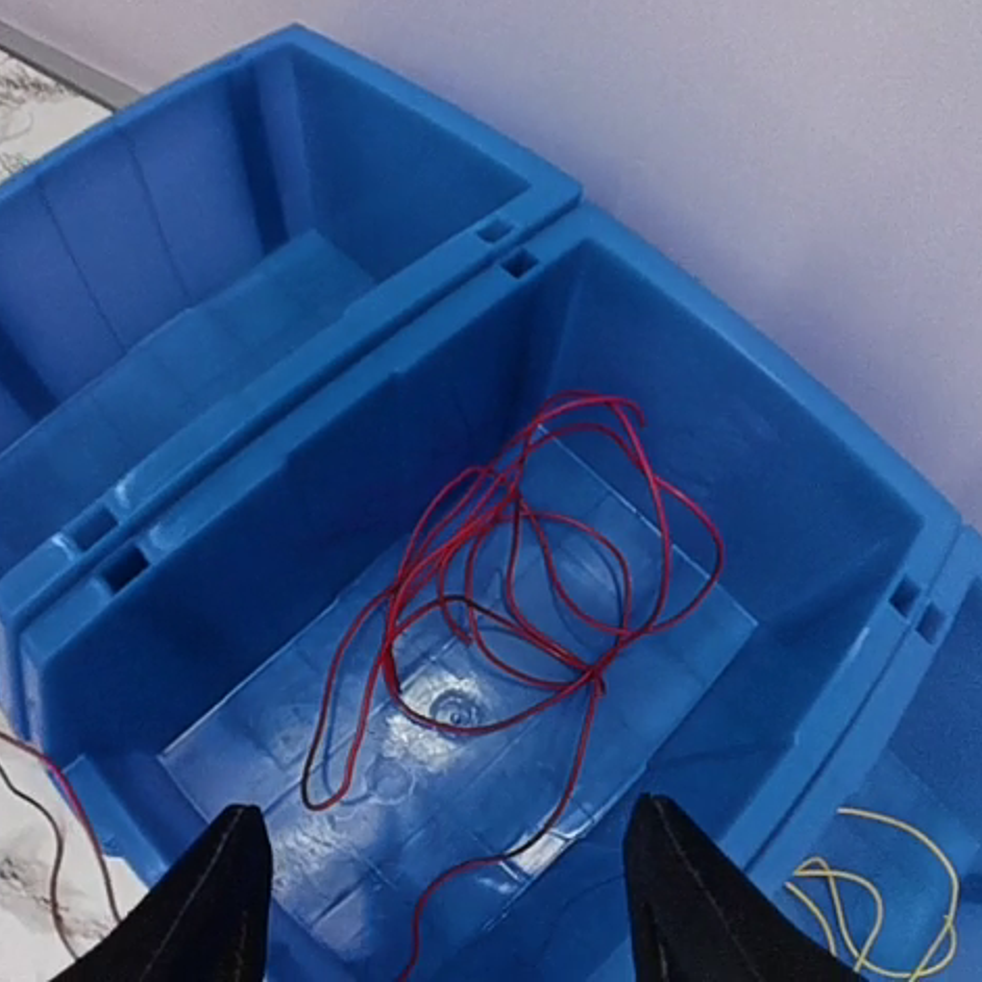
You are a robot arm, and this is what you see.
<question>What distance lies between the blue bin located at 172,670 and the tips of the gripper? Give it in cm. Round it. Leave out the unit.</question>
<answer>13</answer>
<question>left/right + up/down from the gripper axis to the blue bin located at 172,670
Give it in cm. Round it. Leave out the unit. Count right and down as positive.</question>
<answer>-8, 5</answer>
